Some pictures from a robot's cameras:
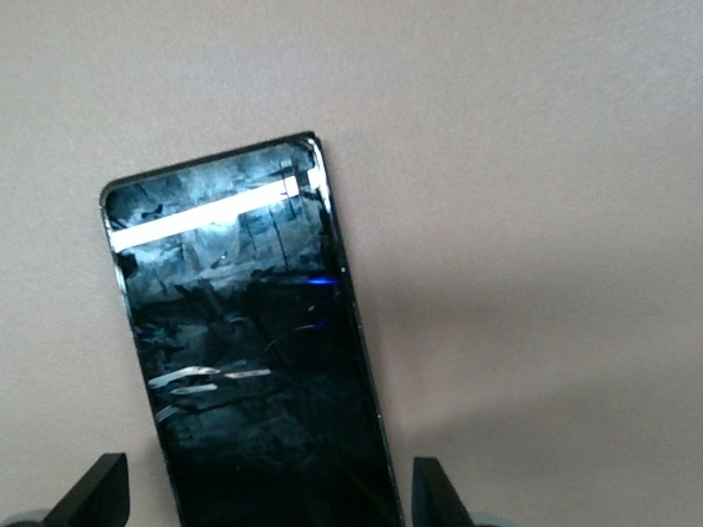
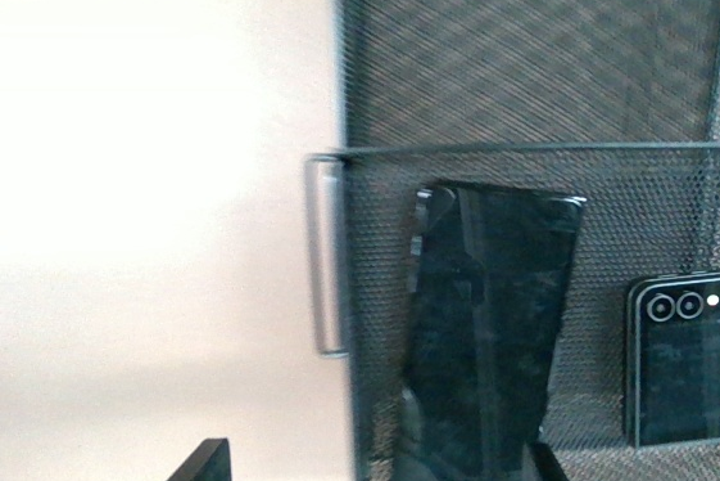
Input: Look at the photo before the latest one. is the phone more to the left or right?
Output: Left.
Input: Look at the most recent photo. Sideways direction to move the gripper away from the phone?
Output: Left.
